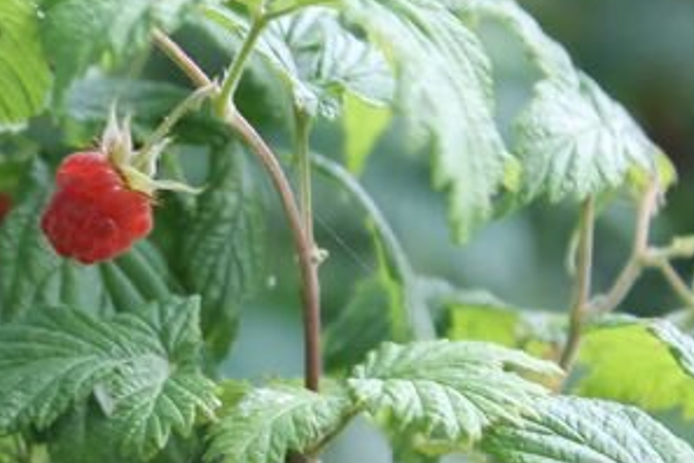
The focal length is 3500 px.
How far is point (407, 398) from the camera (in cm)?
48.9
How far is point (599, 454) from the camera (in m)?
0.50
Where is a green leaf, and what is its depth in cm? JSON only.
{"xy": [73, 372], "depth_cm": 50.0}
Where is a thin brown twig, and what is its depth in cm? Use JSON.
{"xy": [286, 204], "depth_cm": 50.5}
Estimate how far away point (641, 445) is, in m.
0.50
